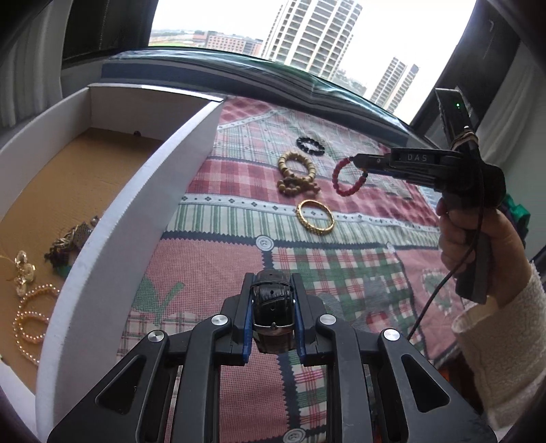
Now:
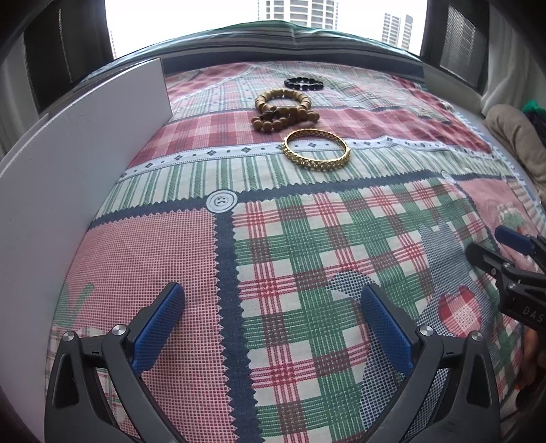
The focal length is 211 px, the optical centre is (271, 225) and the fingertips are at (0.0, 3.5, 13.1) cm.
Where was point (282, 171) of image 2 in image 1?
[296, 231]
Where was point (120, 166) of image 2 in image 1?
[182, 191]
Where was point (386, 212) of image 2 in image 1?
[347, 266]
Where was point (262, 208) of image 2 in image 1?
[287, 252]
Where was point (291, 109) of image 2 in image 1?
[303, 181]
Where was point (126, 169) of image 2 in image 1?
[185, 193]
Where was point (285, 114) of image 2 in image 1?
[300, 184]
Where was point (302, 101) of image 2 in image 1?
[310, 171]
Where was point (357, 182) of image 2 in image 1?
[335, 245]
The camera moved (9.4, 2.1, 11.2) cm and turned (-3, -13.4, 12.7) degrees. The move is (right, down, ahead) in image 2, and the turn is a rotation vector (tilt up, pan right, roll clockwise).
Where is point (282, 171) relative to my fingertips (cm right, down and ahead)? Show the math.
Match in image 1: (296, 231)
Lens distortion: small
With the camera's turn undone = (296, 231) rotated by (3, 13.4, -12.7) degrees = (348, 208)
Disparity in x = 348 - 282 = 66 px
Pixels from centre = 348 - 271 = 77 px
Depth = (focal length * move right - pixels from centre * move ahead) / disparity = (211 * 9.4 - 77 * 11.2) / 66 = (1983.4 - 862.4) / 66 = 1121 / 66 = 17.0 cm
Right of the camera = (x - centre x) * depth / focal length = (282 - 271) * 17.0 / 211 = 0.9 cm
Down from the camera = (y - centre y) * depth / focal length = (171 - 225) * 17.0 / 211 = -4.4 cm
Offset = (right, down, depth) - fingertips = (0.9, -4.4, 17.0) - (0.0, 3.5, 13.1) = (0.9, -7.9, 3.9) cm
Is that point where the fingertips would close? no
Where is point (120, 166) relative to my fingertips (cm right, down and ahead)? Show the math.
Match in image 1: (182, 191)
Lens distortion: too large to triangulate
Depth ~ 17.3 cm
Right of the camera ~ -15.7 cm
Down from the camera ~ -6.1 cm
Offset = (right, down, depth) - fingertips = (-15.7, -6.1, 17.3) - (0.0, 3.5, 13.1) = (-15.7, -9.6, 4.2) cm
Is that point where the fingertips would close? no
